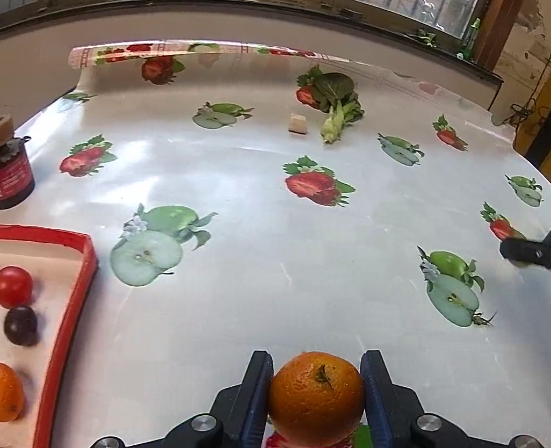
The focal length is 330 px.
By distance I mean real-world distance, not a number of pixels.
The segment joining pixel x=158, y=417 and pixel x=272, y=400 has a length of 10.7 cm.
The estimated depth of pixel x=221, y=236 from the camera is 27.7 cm.
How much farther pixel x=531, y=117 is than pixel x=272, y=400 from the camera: 102.7 cm.
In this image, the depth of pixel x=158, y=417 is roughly 16.1 cm.
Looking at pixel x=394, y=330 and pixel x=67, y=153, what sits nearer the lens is pixel x=394, y=330.
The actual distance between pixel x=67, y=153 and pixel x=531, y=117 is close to 165.7 cm.
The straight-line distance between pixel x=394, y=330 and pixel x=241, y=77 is 46.4 cm.
